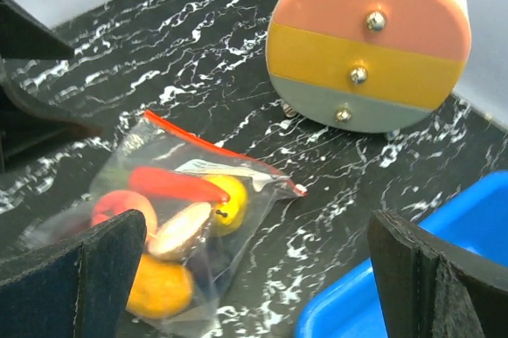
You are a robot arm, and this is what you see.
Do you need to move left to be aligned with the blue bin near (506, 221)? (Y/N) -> N
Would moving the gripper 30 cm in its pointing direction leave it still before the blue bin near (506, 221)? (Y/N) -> N
